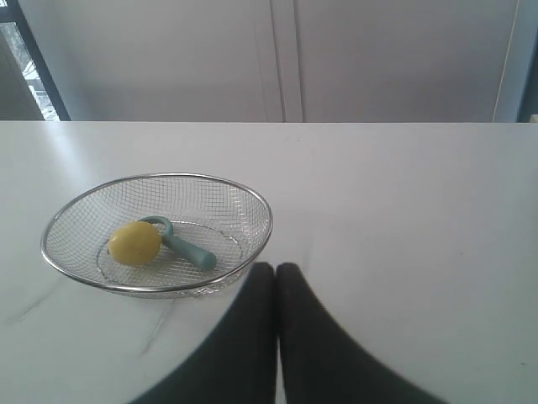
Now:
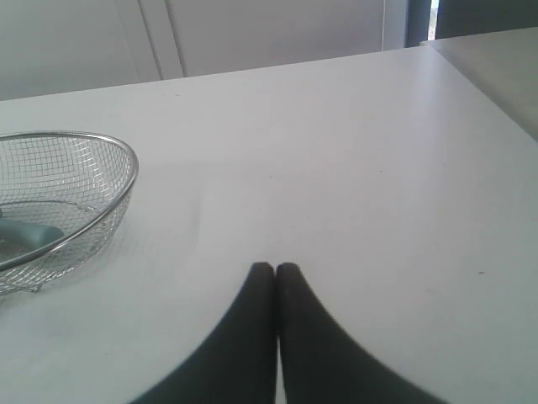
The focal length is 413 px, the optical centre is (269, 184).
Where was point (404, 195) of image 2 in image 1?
[478, 282]
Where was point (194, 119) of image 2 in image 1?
[313, 170]
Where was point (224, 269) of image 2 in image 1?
hidden
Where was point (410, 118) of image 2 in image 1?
[503, 204]
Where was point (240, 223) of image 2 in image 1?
[340, 276]
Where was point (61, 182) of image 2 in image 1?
[215, 214]
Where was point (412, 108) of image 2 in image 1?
[507, 194]
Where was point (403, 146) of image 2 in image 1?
[489, 232]
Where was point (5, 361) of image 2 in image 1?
[180, 344]
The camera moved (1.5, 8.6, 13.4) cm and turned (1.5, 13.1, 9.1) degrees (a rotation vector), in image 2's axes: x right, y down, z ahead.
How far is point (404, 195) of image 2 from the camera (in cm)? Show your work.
In image 1: (478, 282)
Lens distortion: small
With the camera's turn undone = (478, 282) rotated by (-1.5, -13.1, -9.1) degrees = (383, 260)
Parallax in y = 260 - 195 = 65 px
Pixels from centre = 260 - 184 = 76 px
Depth = (focal length * move down - pixels from centre * move ahead) / parallax = (413 * 8.6 - 76 * 13.4) / 65 = (3551.8 - 1018.4) / 65 = 2533.4 / 65 = 39.0 cm
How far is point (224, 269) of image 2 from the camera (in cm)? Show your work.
In image 1: hidden, so can't triangulate
Depth by eye: about 34.1 cm
